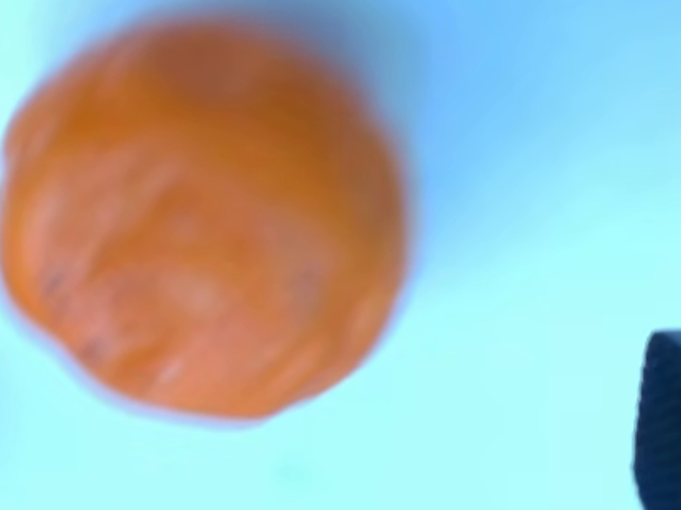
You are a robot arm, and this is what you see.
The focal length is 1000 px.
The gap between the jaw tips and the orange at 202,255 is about 60 mm.
